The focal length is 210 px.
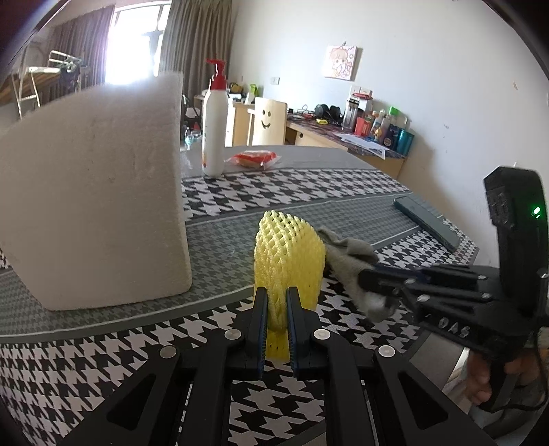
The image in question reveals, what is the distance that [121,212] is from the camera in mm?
94

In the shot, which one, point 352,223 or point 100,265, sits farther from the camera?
point 352,223

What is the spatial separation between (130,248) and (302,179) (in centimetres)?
31.8

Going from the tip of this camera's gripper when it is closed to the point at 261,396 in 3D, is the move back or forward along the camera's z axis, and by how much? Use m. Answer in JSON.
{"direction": "back", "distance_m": 0.020}

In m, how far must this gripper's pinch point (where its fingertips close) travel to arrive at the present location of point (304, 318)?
0.04

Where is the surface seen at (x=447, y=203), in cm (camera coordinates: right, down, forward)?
(92.4, -19.0, 85.5)

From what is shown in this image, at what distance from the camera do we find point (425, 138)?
850 mm

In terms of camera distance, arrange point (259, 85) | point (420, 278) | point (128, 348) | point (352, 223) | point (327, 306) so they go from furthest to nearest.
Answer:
point (259, 85)
point (352, 223)
point (327, 306)
point (420, 278)
point (128, 348)

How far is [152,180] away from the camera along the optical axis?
3.67 inches

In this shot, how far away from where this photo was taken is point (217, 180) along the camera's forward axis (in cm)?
32.4

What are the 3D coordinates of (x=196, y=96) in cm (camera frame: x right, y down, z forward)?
(-123.4, -219.9, 256.0)

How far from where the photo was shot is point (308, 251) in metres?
0.15

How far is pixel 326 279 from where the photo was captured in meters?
0.20

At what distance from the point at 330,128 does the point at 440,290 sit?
3.705 ft

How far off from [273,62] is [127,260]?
2.51 meters

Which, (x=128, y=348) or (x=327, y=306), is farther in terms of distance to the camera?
(x=327, y=306)

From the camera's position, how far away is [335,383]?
53 millimetres

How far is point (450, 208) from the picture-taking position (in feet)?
2.76

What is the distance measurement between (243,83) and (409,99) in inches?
93.86

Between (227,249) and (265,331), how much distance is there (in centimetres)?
13.2

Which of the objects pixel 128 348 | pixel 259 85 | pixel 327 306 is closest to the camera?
pixel 128 348

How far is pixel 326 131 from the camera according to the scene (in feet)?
2.92

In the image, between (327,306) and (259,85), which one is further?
(259,85)

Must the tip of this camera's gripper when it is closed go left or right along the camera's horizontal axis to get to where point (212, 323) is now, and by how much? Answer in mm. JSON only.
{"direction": "left", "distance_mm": 48}

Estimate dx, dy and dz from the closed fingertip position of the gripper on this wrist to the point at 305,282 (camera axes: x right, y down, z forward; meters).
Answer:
(0.019, -0.006, 0.006)

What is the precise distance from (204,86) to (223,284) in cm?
374.1

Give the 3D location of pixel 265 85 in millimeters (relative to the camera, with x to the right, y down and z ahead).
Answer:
(-120, -1763, 1956)
